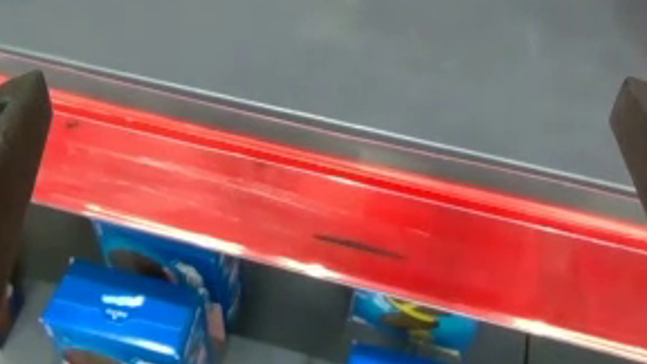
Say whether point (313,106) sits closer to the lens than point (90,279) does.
yes
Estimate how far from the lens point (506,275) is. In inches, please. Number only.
7.2
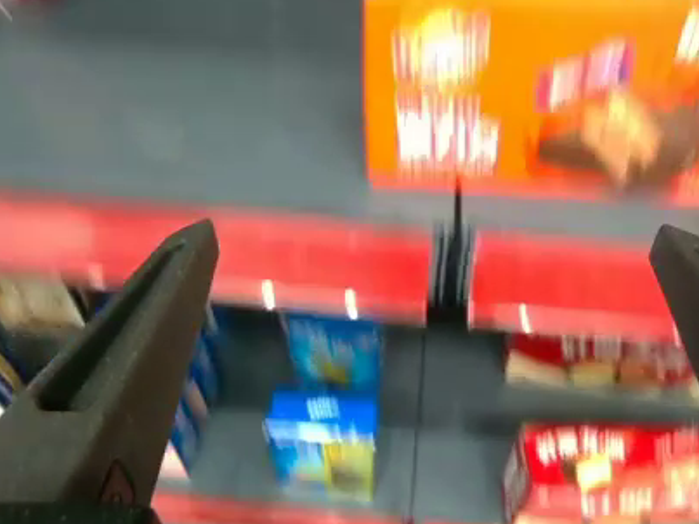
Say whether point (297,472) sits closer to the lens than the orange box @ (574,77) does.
no
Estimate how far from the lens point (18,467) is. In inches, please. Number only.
2.8
